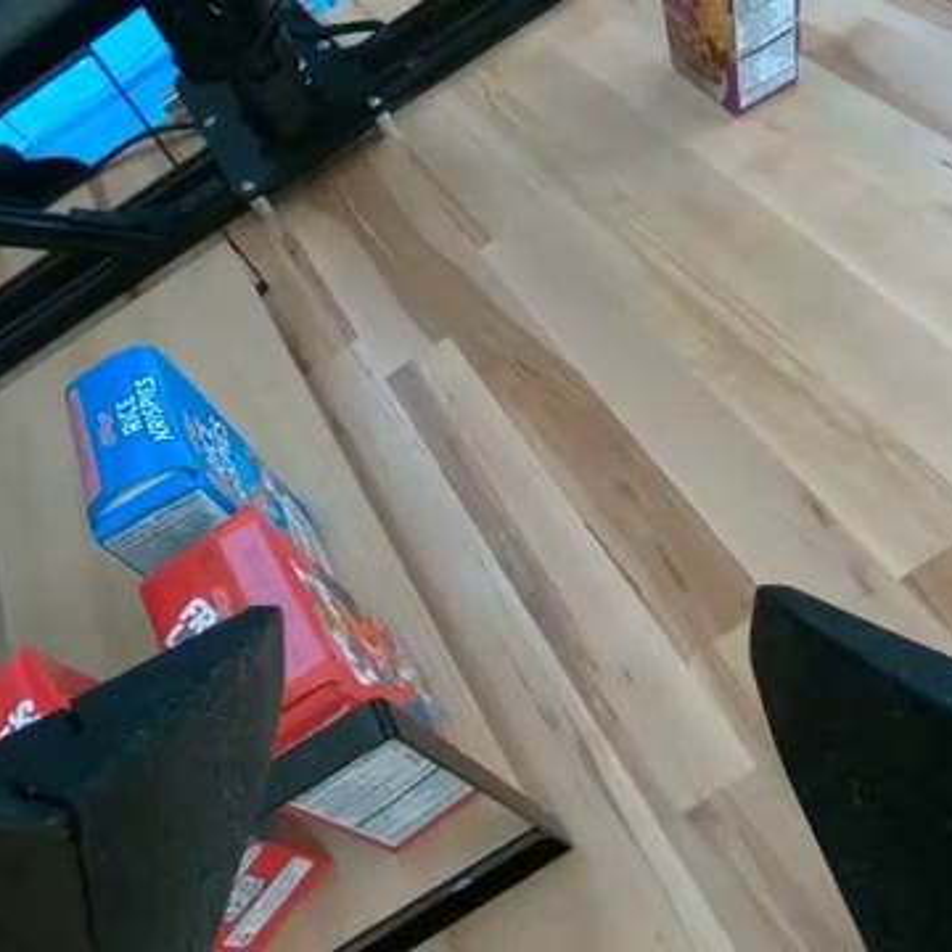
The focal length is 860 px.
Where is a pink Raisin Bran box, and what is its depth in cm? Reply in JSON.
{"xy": [720, 62], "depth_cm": 48.5}
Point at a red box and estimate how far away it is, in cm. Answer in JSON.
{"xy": [244, 569], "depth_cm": 24.5}
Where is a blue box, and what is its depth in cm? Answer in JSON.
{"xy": [173, 472], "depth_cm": 27.2}
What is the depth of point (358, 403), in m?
0.496
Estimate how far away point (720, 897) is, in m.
0.308
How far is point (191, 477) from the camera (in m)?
0.274
